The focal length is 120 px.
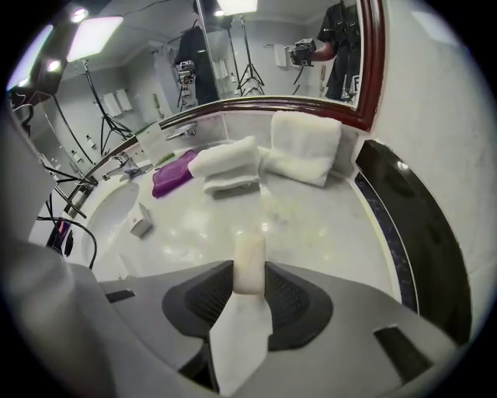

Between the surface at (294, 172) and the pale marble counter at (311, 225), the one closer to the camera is the pale marble counter at (311, 225).
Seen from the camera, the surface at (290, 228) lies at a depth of 16 centimeters.
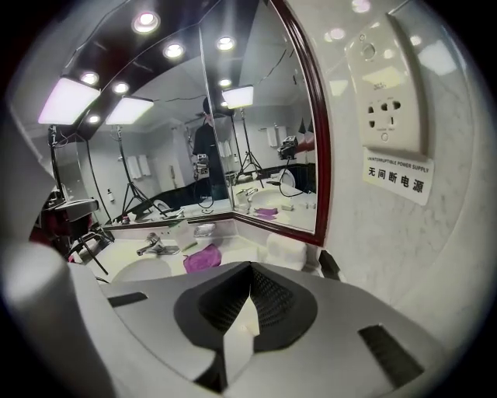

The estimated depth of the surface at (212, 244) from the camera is 51 centimeters.
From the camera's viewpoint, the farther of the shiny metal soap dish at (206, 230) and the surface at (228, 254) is the shiny metal soap dish at (206, 230).
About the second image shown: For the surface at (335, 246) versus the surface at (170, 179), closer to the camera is the surface at (335, 246).
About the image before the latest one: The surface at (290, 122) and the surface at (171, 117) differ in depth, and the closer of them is the surface at (290, 122).
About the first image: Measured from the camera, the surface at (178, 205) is 22 centimeters away.
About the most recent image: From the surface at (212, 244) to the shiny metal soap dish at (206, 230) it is 7 centimeters.
